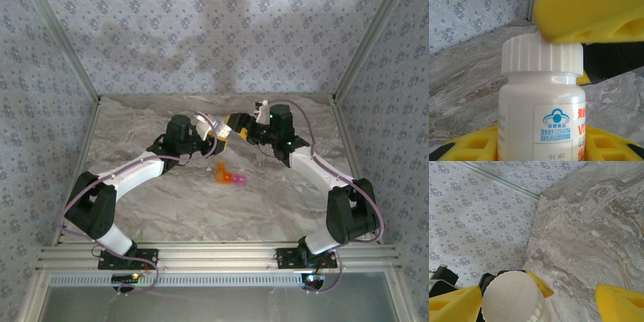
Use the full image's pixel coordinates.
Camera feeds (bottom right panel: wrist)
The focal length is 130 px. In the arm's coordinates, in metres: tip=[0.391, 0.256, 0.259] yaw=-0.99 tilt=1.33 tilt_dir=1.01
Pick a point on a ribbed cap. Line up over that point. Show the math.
Ribbed cap: at (511, 295)
Where the gripper would land: (538, 291)
Gap right in the image ≈ -0.010 m
Gap up in the image ≈ -0.002 m
Image right, in the arm's axes = (cos(yaw), sin(yaw)) = (cos(-0.99), sin(-0.99)) = (0.549, -0.836)
Image up, in the arm's axes = (-sin(yaw), cos(yaw)) = (0.836, 0.549)
Move = gap right × image right + gap up × image up = -0.010 × (0.549, -0.836) + (-0.002) × (0.836, 0.549) = (-0.007, 0.007) m
Target = tip + move = (0.391, 0.256) + (-0.007, 0.007) = (0.384, 0.263) m
Distance to move = √((-0.007)² + 0.007²) = 0.010 m
Already lined up (within 0.02 m)? 0.010 < 0.02, so yes
